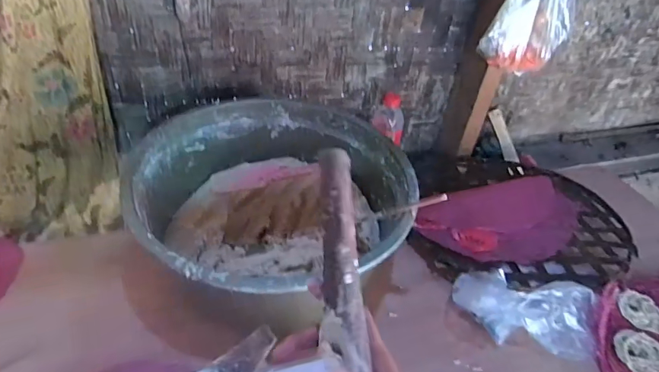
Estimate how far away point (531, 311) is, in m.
0.60
